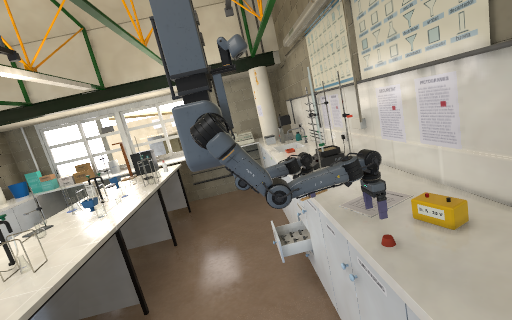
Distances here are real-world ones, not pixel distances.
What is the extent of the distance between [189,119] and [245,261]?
2.231 m

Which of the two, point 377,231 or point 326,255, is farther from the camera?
point 326,255

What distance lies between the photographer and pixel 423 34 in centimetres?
122.7

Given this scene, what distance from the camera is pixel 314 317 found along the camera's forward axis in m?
1.897

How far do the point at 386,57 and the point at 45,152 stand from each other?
5988 mm

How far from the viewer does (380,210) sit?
3.064 feet

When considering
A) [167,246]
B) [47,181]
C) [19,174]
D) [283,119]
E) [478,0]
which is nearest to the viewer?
[478,0]

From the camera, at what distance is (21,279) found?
1.495m

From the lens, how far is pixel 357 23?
1755mm

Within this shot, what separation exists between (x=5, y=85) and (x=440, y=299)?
561.6 centimetres

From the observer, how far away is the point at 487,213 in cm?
100.0

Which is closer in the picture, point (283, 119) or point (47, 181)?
point (283, 119)

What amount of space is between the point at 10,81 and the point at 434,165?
18.031ft

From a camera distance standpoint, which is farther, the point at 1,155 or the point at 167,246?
the point at 1,155

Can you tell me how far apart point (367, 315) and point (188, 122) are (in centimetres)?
114.2

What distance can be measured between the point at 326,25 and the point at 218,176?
3774 mm

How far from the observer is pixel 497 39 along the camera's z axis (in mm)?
922

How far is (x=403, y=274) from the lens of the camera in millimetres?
791

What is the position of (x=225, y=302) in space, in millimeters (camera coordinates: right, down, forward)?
(-268, 1253, 2259)

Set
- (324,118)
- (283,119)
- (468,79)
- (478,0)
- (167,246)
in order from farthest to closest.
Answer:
(283,119) > (167,246) > (324,118) > (468,79) > (478,0)

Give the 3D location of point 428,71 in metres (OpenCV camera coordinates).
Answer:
(0.843, -0.432, 1.255)

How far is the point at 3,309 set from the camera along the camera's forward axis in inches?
48.14

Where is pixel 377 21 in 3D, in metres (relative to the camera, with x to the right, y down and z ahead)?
(0.729, -0.830, 1.540)
